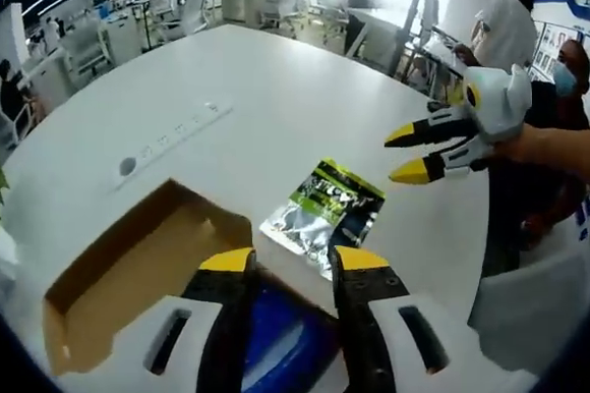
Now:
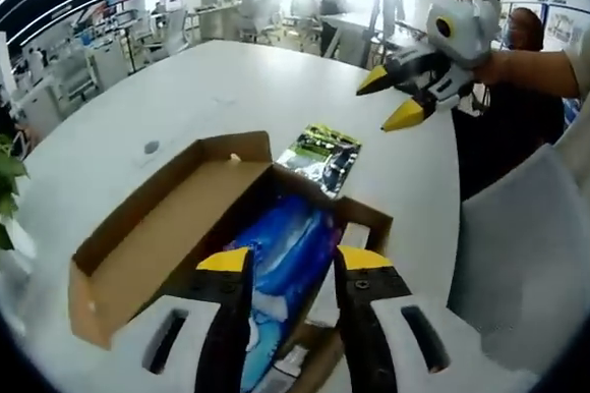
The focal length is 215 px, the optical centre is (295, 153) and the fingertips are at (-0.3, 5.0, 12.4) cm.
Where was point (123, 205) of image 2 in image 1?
[94, 245]
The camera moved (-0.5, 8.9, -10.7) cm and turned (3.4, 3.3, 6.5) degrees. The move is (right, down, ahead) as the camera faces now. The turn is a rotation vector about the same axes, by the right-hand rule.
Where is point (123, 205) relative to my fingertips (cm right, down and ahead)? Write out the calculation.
In image 1: (94, 245)
Lens distortion: too large to triangulate
Depth: about 22.3 cm
Right of the camera: about -24.0 cm
Down from the camera: about 7.2 cm
Offset = (right, down, depth) - fingertips = (-24.0, 7.2, 22.3) - (-0.3, 5.0, 12.4) = (-23.7, 2.2, 9.9) cm
Is that point where the fingertips would close? no
